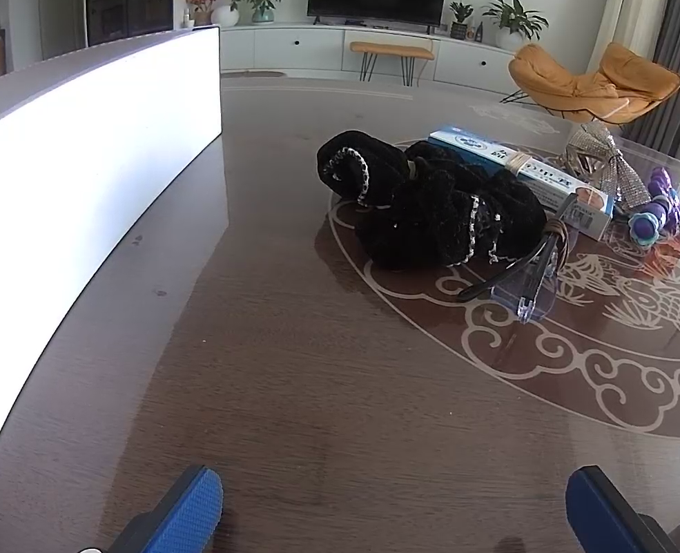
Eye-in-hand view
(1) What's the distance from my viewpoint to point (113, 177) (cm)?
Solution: ~20.7 cm.
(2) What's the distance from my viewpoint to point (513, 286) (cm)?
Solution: ~20.1 cm.
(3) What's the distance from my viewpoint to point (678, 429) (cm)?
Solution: ~13.4 cm.
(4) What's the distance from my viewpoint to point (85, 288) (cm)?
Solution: ~19.3 cm.
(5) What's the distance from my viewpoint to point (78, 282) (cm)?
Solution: ~18.6 cm.
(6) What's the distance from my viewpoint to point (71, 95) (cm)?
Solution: ~15.3 cm.
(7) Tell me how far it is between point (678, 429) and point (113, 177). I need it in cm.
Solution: ~30.7 cm.
